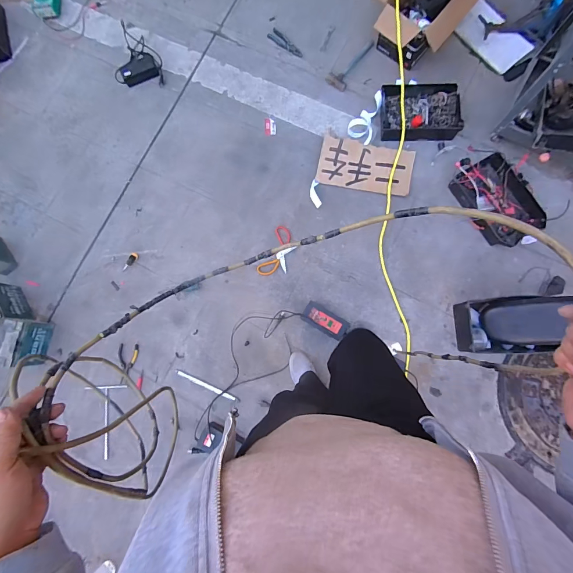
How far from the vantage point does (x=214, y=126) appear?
1429mm

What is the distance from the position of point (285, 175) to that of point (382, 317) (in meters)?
0.727

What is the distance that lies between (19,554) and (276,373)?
3.335 ft

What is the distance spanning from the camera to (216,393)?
1.258 metres

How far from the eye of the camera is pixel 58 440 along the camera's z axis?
0.363 meters

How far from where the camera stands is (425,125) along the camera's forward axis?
139.8 cm

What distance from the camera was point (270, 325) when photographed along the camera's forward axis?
1.280m

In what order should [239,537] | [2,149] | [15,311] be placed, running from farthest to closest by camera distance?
[2,149], [15,311], [239,537]

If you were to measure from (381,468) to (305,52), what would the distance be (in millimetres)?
1749

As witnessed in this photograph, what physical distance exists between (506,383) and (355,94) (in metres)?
1.319

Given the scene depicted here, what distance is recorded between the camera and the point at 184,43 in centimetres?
152.4

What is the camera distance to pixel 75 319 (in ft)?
4.264

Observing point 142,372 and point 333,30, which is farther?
point 333,30

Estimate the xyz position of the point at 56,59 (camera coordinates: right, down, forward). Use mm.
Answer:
(-1057, -1043, 1509)

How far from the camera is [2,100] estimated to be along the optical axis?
4.891 ft

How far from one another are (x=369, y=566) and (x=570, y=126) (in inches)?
62.23

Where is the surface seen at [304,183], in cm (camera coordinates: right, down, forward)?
(7.6, -43.9, 139.3)

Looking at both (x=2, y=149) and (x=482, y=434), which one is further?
(x=2, y=149)

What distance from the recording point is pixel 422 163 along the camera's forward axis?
137.1 centimetres

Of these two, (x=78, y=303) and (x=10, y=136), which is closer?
(x=78, y=303)

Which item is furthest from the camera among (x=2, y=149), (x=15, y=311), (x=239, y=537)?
(x=2, y=149)

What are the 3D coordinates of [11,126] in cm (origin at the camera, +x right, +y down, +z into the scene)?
(-122.7, -71.2, 146.3)

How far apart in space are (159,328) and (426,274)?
1094 millimetres
